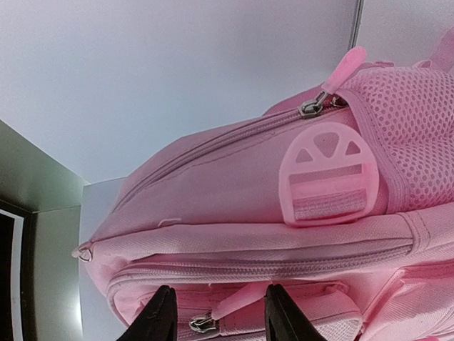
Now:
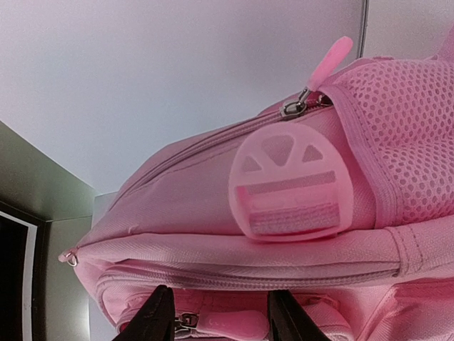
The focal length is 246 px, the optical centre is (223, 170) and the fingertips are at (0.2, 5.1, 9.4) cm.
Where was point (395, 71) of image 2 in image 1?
[402, 81]
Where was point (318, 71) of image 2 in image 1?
[336, 76]
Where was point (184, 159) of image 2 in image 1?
[207, 152]
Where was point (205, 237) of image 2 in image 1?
[241, 226]
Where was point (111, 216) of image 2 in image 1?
[131, 208]
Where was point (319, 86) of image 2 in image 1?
[336, 90]
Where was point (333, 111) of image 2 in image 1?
[347, 112]
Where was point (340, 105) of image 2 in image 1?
[356, 108]
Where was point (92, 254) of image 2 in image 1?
[112, 248]
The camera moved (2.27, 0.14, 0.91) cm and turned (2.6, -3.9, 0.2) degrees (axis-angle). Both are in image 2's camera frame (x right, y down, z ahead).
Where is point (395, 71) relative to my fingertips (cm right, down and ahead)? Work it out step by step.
Same point in image 1: (402, 81)
Lens distortion: too large to triangulate
Estimated depth ~ 8.2 cm
Right of the camera ~ 7.5 cm
Down from the camera ~ -4.3 cm
From the fingertips = (right, down, depth) - fingertips = (7.5, -4.3, 8.2) - (0.2, 5.1, 9.4) = (7.3, -9.4, -1.2) cm
Between the fingers? no
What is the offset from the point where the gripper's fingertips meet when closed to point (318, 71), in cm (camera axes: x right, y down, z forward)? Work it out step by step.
Same point in image 1: (336, 76)
Lens distortion: too large to triangulate
Estimated depth ~ 10.3 cm
Right of the camera ~ 4.5 cm
Down from the camera ~ -4.6 cm
From the fingertips = (right, down, depth) - fingertips = (4.5, -4.6, 10.3) - (0.2, 5.1, 9.4) = (4.3, -9.7, 0.9) cm
Between the fingers? no
